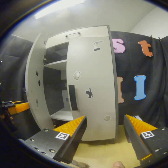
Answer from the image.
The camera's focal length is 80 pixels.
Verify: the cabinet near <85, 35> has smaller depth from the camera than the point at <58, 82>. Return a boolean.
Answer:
true
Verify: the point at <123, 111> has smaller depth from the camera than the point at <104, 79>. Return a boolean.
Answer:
false
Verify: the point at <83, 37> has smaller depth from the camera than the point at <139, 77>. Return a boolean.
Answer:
true
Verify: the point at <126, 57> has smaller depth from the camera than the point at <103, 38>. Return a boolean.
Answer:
false
